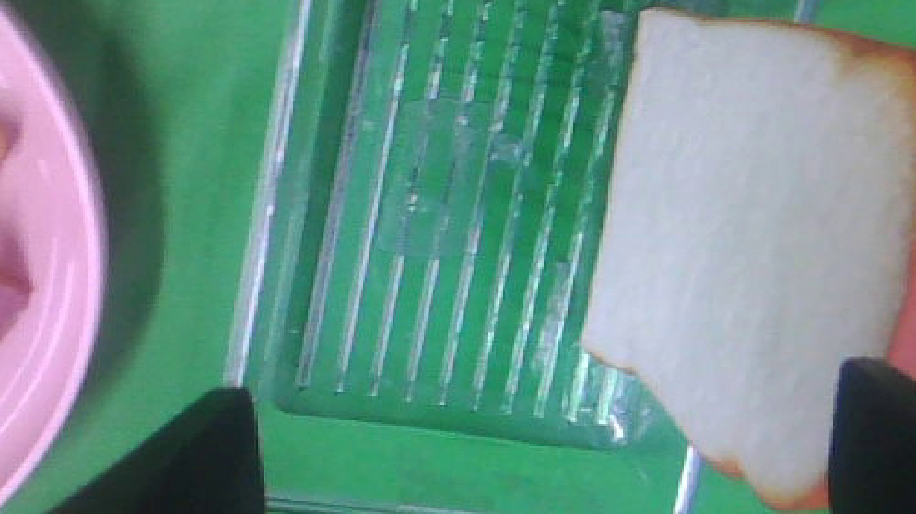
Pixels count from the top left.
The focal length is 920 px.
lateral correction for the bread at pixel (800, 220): right
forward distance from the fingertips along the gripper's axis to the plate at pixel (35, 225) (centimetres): 15.2
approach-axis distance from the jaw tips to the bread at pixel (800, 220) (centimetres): 7.7
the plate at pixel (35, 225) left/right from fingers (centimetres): left 14.1
